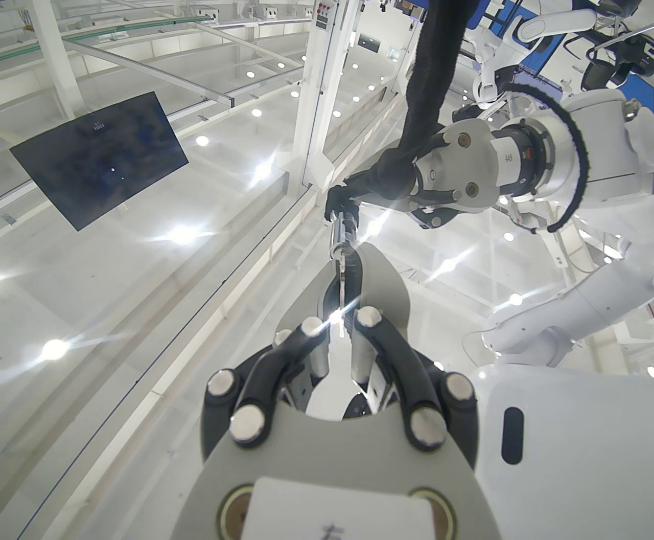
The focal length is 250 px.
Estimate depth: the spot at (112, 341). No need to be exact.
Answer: about 2.2 m
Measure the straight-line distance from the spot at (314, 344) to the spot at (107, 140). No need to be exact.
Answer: about 3.3 m
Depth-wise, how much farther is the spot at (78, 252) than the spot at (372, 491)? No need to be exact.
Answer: about 2.3 m
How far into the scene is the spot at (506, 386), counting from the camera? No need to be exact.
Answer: about 0.3 m
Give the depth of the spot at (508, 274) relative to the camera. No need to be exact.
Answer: about 4.1 m
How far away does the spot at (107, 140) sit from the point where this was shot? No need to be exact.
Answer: about 2.2 m
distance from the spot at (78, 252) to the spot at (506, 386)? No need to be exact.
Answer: about 3.5 m
